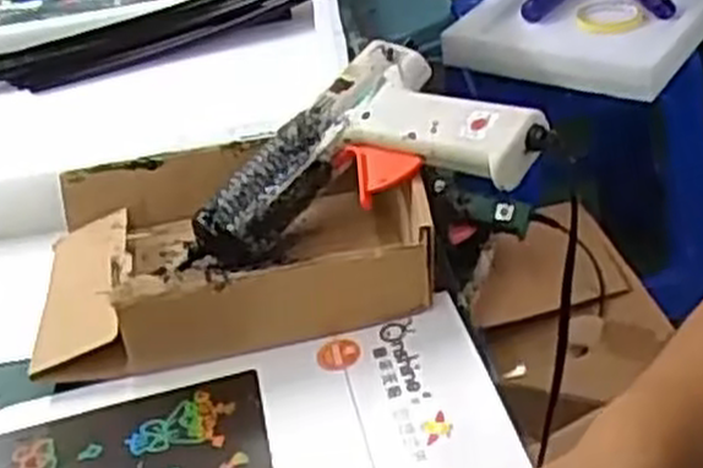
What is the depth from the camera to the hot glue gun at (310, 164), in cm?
56.9
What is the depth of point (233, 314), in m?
0.527
